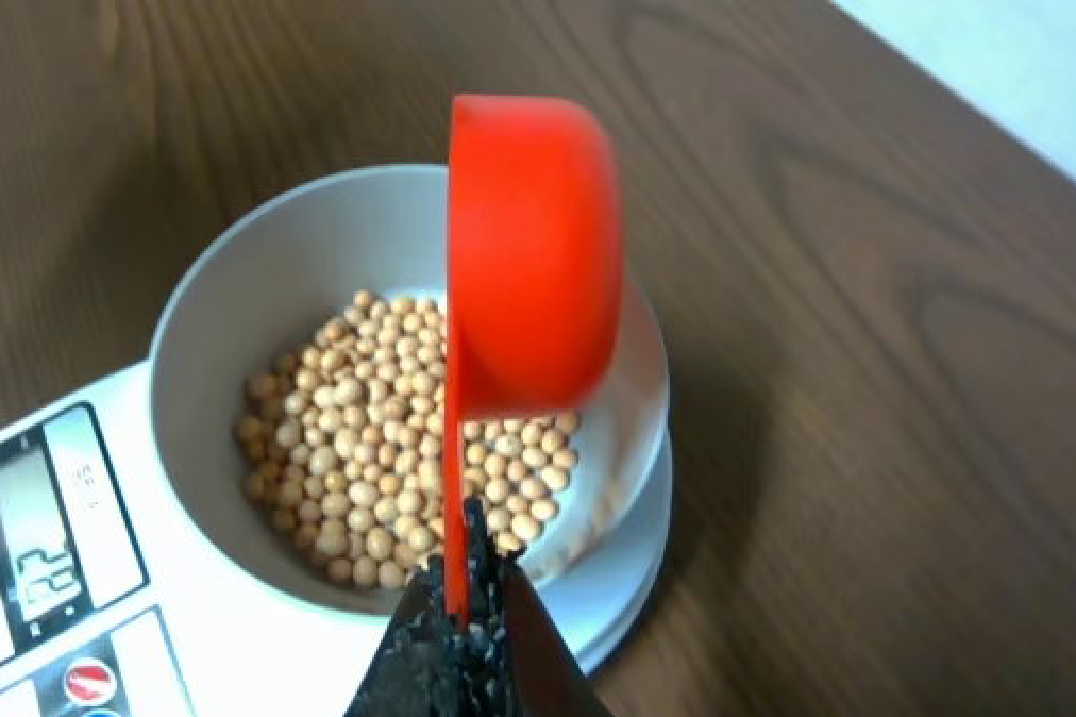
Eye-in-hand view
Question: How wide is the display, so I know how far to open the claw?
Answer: Approx. 18 mm.

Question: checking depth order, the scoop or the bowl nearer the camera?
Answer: The scoop.

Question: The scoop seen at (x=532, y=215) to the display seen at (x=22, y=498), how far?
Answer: Approx. 191 mm.

